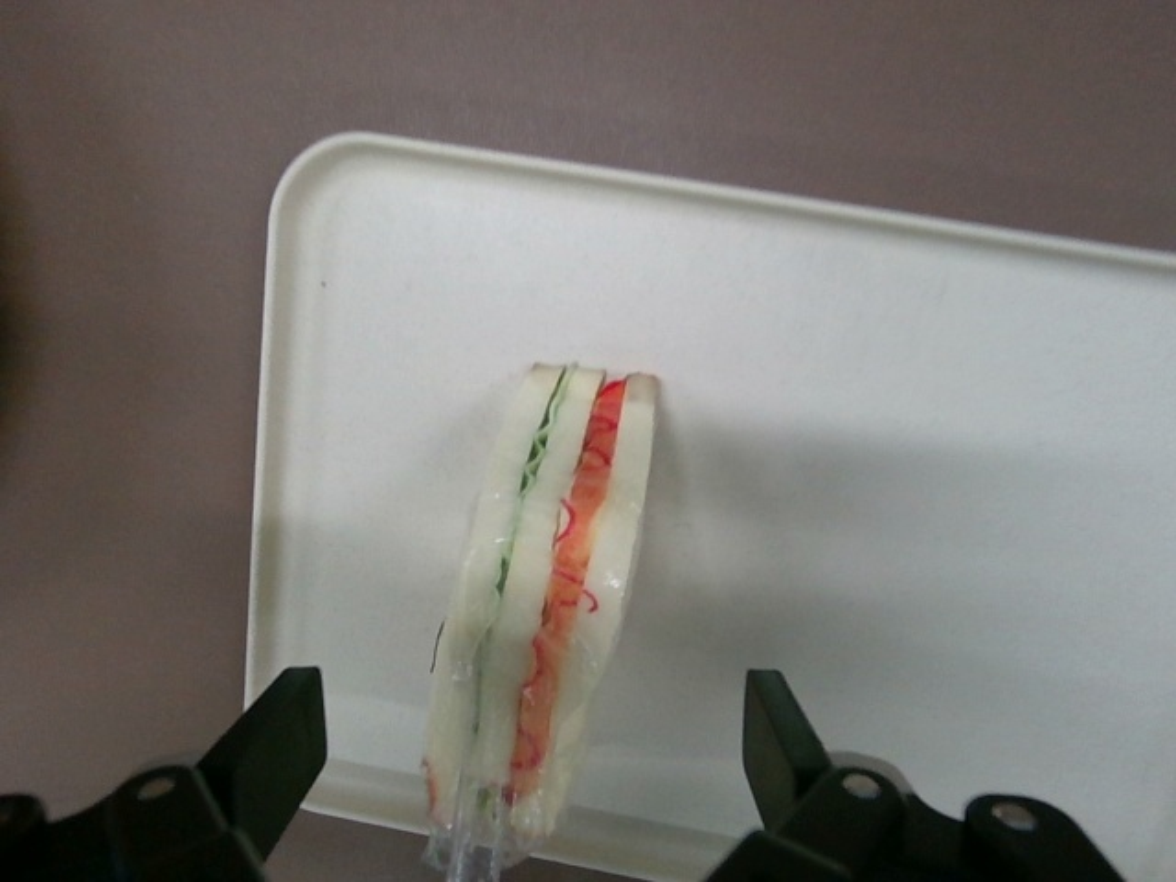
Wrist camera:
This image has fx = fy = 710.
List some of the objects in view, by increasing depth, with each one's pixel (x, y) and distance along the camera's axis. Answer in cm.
- wrapped sandwich: [530, 633], 19.1 cm
- white tray: [921, 474], 25.2 cm

